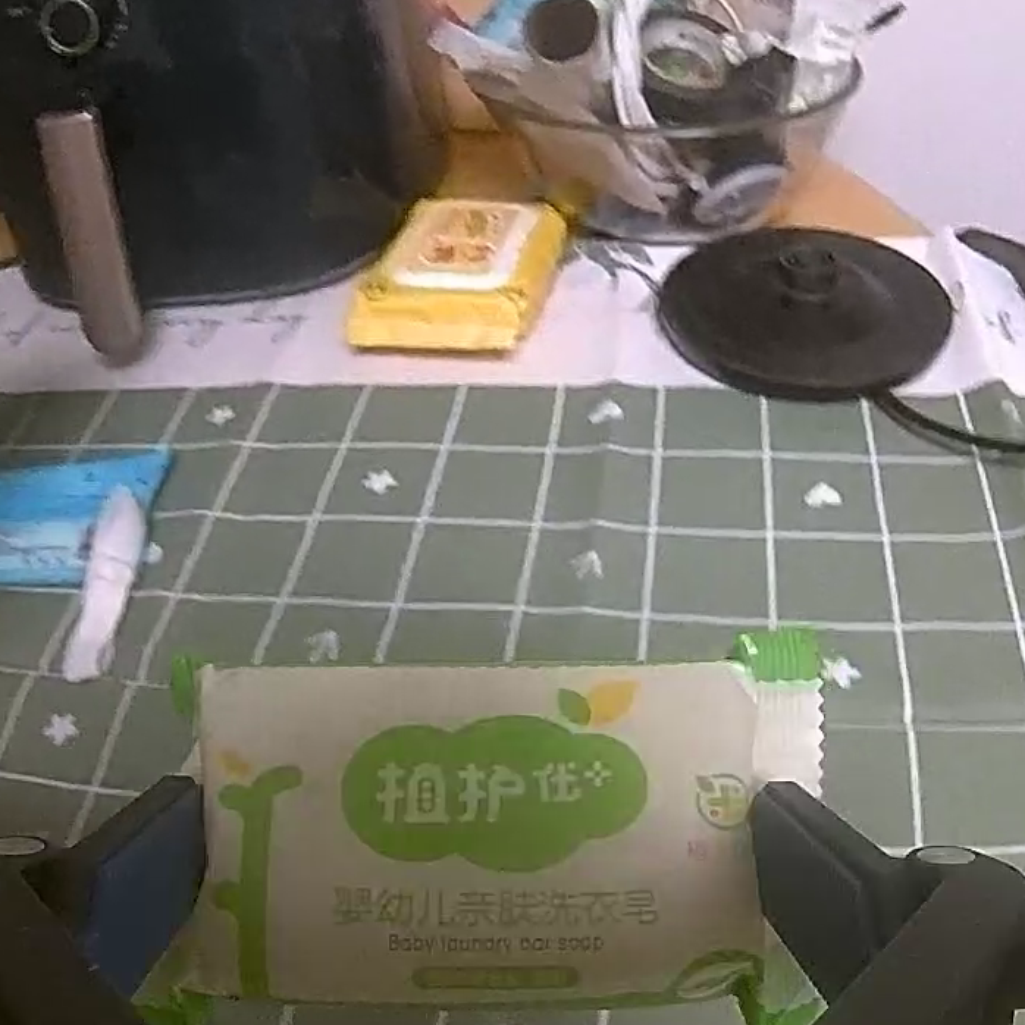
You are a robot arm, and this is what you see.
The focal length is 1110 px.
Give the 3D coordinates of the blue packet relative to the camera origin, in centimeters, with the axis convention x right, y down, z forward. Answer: (-20.3, -0.6, 47.6)
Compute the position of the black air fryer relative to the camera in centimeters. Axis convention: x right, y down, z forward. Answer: (-14.6, -24.0, 50.8)
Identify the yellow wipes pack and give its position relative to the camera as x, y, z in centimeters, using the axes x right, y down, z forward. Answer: (-0.9, -13.1, 54.2)
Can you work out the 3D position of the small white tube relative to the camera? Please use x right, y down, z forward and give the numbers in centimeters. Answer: (-15.8, 1.9, 44.4)
